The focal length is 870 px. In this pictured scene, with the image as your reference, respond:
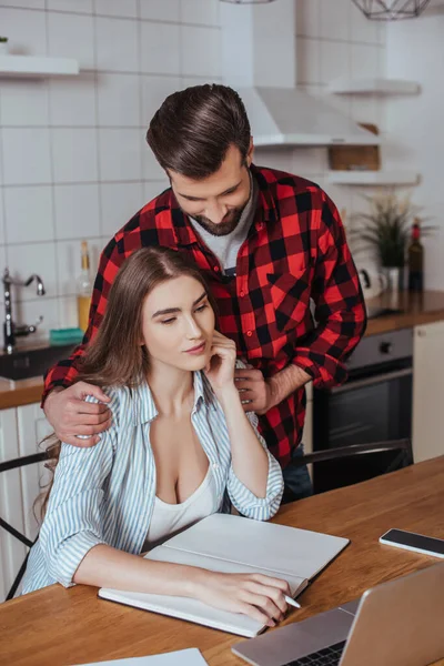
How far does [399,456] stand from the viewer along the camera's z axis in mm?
2041

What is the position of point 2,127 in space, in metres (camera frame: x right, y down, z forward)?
(-0.73, -0.69, 2.91)

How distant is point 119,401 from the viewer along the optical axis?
1.64 metres

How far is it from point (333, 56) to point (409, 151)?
22.9 inches

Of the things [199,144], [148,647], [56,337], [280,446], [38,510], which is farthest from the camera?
[56,337]

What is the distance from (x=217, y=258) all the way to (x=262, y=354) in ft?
0.80

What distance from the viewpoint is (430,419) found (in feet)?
12.3

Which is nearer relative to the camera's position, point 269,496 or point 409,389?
point 269,496

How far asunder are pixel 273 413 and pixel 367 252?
2310mm

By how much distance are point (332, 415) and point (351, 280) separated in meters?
1.41

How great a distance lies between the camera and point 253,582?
1282mm

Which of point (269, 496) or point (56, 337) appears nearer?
point (269, 496)

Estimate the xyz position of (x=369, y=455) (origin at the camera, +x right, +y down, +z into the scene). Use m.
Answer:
(0.61, 0.51, 3.61)

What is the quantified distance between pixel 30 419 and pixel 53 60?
1132mm

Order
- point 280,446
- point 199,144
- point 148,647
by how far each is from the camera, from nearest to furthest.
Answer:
1. point 148,647
2. point 199,144
3. point 280,446

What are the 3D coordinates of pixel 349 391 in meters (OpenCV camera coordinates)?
(0.50, 0.23, 3.40)

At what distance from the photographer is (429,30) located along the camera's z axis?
156 inches

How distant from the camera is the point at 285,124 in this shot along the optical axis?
11.0 feet

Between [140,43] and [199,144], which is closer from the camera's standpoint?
[199,144]

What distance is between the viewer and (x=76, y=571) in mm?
1366

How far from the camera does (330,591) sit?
1.36 metres

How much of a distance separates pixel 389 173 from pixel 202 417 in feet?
8.06

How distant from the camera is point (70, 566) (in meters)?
1.37
